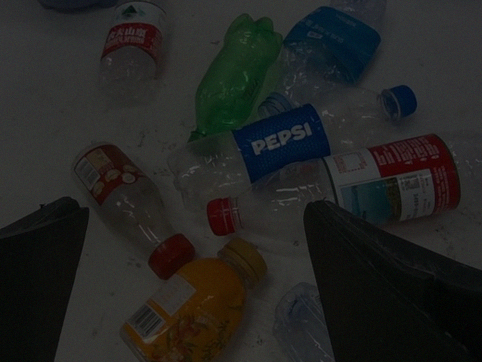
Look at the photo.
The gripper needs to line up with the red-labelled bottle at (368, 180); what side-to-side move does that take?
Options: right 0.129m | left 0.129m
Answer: right 0.129m
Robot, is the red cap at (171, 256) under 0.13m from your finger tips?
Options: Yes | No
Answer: No
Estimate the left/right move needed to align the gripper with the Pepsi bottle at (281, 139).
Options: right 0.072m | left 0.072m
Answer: right 0.072m
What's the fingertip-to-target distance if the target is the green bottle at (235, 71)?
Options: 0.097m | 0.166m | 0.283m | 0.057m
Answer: 0.283m
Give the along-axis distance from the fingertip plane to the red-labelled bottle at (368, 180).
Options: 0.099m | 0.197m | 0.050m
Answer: 0.099m
